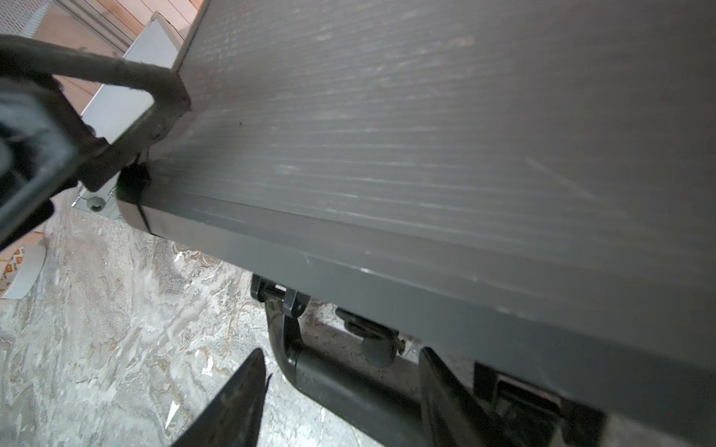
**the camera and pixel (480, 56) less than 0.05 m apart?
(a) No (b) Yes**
a

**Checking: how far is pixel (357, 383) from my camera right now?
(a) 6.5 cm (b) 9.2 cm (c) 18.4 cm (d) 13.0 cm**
d

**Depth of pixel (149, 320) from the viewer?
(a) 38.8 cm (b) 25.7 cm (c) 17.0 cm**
b

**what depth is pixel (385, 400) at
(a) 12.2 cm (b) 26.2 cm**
a

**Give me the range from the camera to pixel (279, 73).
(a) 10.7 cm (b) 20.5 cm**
a

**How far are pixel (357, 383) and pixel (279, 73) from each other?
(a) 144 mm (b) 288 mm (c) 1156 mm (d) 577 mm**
a

